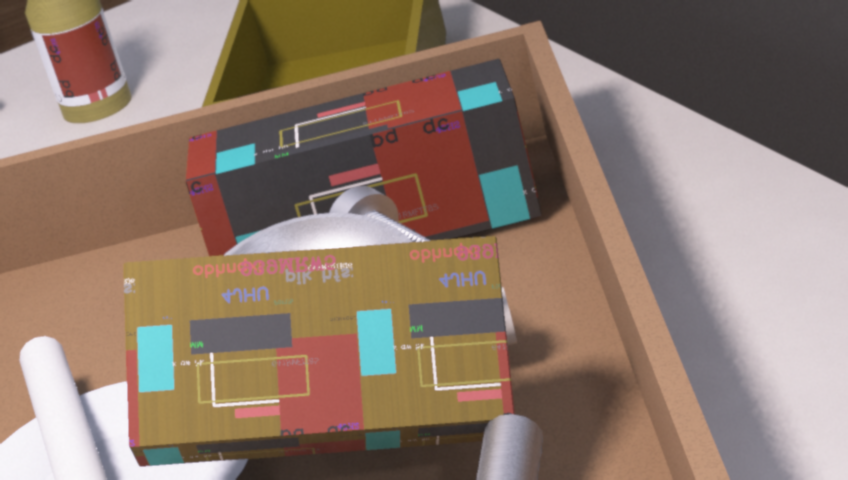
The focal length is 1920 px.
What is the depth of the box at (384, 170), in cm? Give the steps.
Actual size ≈ 19.4 cm
Opposite edges: (197, 219), (523, 135)
Size in pixels = √((523 - 197)² + (219 - 135)²) = 337 px
Depth = focal length · actual size / size in pixels = 1920 · 19.4 / 337 = 110.5 cm
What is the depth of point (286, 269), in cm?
89.7
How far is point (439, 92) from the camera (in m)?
1.13
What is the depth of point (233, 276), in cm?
89.5
